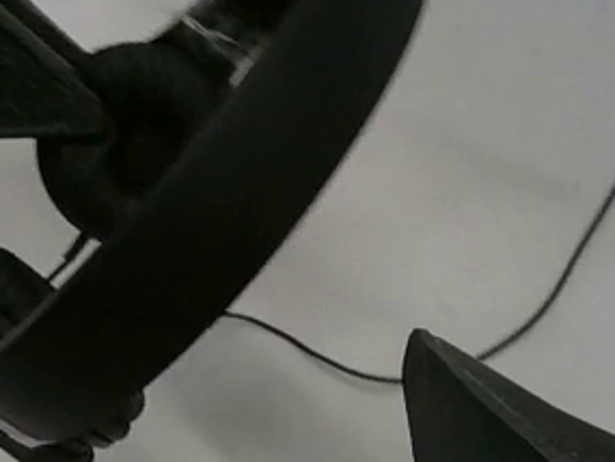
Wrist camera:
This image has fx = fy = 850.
Input: Please compare the surface at (x=350, y=22) and the surface at (x=501, y=42) and say which is nearer to the camera. Answer in a sentence.
Output: In the comparison between the surface at (x=350, y=22) and the surface at (x=501, y=42), the closer to the camera is the surface at (x=350, y=22).
Input: Guess how far the surface at (x=469, y=93) is from the lens. Answer in a sentence.
Output: Measured from the camera, the surface at (x=469, y=93) is 47.1 centimetres away.
Input: Say the depth of the surface at (x=486, y=44). Answer in a sentence.
Output: The range from the camera to the surface at (x=486, y=44) is 49.0 centimetres.
Input: From the surface at (x=387, y=227), how far is the surface at (x=486, y=44)? Answer in a sentence.
Output: The Euclidean distance from the surface at (x=387, y=227) to the surface at (x=486, y=44) measures 13.1 centimetres.
Input: Looking at this photo, what's the depth of the surface at (x=551, y=83)? Answer in a sentence.
Output: Seen from the camera, the surface at (x=551, y=83) lies at a depth of 45.8 centimetres.
